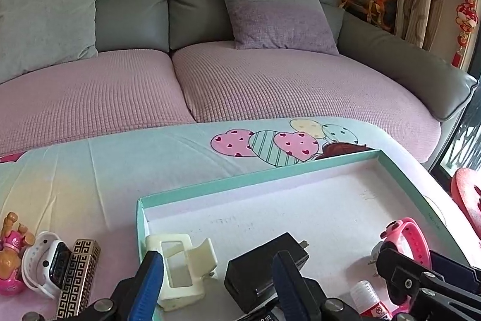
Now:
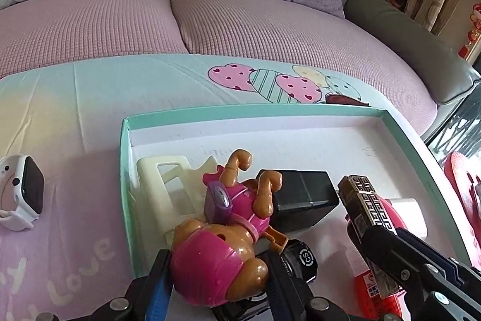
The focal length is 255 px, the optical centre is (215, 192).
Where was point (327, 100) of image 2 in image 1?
[324, 152]
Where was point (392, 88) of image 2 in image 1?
[392, 118]
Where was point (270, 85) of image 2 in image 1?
[269, 146]
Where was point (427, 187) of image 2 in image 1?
[427, 217]
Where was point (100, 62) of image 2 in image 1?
[113, 139]
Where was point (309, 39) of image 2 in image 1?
[305, 88]
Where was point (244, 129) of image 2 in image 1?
[245, 196]
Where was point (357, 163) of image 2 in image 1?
[356, 210]
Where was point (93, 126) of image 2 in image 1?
[112, 204]
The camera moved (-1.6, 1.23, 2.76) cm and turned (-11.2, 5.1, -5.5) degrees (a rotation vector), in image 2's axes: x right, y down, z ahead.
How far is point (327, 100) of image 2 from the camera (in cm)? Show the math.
Same point in image 1: (324, 152)
Lens distortion: too large to triangulate
Depth by eye ≈ 28.1 cm
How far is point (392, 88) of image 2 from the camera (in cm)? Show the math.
Same point in image 1: (392, 118)
Lens distortion: too large to triangulate
Depth by eye ≈ 46.1 cm
